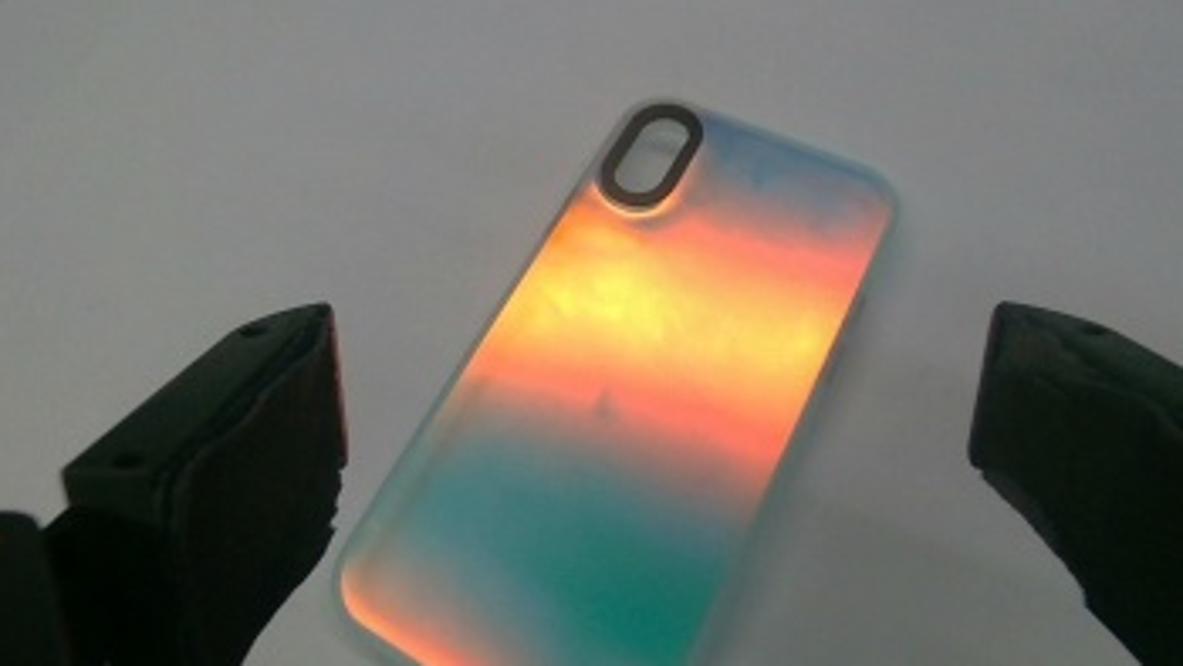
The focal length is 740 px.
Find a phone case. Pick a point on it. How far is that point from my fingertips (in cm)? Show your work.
Where the fingertips would meet: at (647, 343), depth ≈ 11.2 cm
Phone case: at (549, 539), depth ≈ 15.9 cm
Forward = object depth − fingertip depth = 15.9 − 11.2 = 4.7 cm
Right of the fingertips ≈ -1.8 cm
Down from the fingertips ≈ 4.6 cm
Distance = √(forward² + right² + down²) = √(4.7² + (-1.8)² + 4.6²) = 6.8 cm
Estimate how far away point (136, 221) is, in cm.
20.4
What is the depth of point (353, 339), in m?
0.183
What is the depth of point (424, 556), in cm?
16.0
